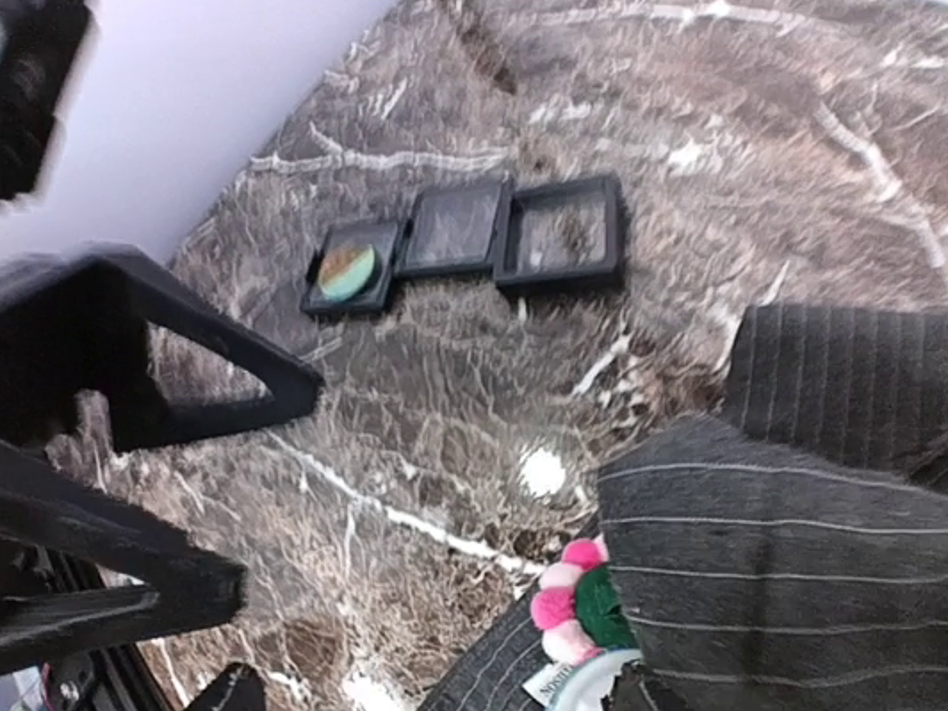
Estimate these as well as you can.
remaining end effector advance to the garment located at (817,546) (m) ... 0.02
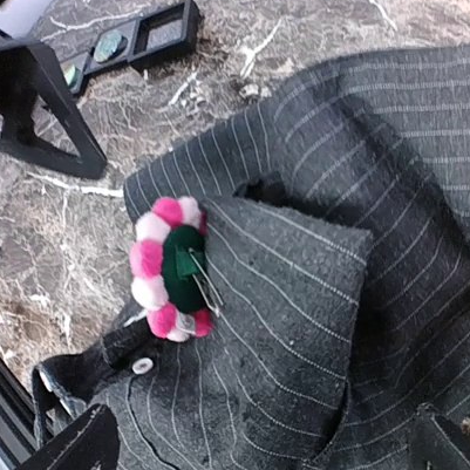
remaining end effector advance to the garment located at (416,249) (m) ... 0.09
